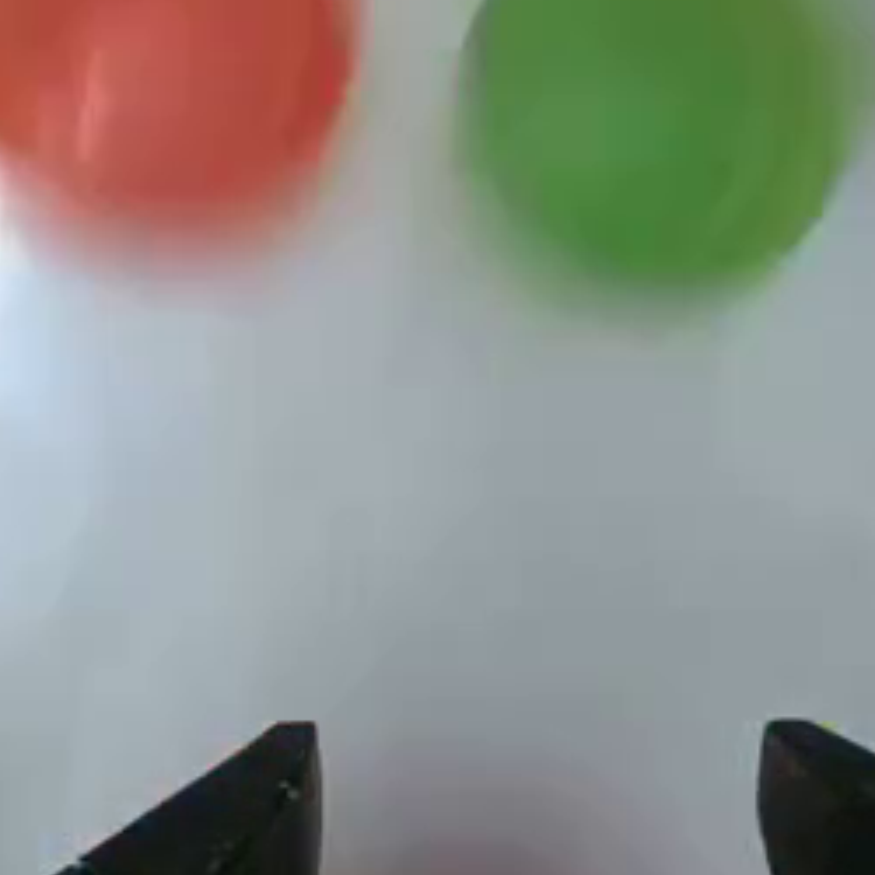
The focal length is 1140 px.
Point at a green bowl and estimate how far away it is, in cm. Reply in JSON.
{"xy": [659, 99], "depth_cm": 34.9}
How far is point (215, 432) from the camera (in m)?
0.358
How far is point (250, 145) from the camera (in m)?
0.317
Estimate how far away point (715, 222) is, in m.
0.359
